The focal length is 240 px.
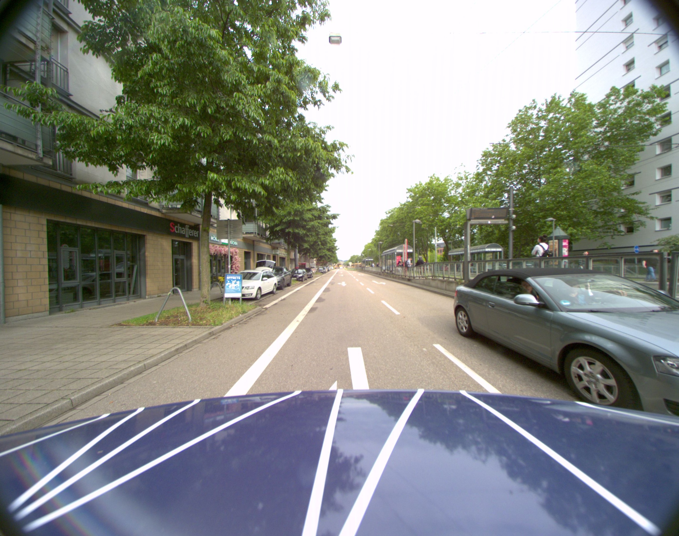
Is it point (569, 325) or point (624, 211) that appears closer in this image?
point (569, 325)

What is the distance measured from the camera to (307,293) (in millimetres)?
15238

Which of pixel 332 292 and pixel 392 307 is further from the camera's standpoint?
pixel 332 292

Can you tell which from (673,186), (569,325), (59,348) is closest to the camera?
(569,325)

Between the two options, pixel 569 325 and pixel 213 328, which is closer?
pixel 569 325

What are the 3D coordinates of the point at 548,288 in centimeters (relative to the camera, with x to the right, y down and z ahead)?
(297, 25, 341)

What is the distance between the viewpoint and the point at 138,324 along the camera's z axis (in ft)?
22.2

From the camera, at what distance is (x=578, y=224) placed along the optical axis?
26.4 meters

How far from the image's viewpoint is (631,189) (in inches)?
1109

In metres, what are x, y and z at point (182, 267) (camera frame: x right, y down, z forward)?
(-9.28, -0.17, 14.00)

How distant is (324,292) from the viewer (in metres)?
15.5

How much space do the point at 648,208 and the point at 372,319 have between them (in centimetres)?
3946

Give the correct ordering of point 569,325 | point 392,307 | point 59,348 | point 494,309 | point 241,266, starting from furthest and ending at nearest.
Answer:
point 241,266 > point 392,307 > point 59,348 > point 494,309 > point 569,325

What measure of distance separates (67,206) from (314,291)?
458 inches

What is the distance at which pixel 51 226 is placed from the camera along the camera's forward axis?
7.73 meters

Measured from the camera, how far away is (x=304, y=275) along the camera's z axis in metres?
26.5

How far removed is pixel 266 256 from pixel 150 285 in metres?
17.7

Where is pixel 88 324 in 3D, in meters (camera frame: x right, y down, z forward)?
(-7.26, 1.55, 6.86)

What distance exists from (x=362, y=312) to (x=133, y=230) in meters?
10.3

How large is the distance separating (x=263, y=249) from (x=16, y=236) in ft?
67.5

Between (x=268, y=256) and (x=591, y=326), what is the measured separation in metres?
30.4

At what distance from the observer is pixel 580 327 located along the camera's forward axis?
2.68 m

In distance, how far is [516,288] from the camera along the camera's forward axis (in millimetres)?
3642
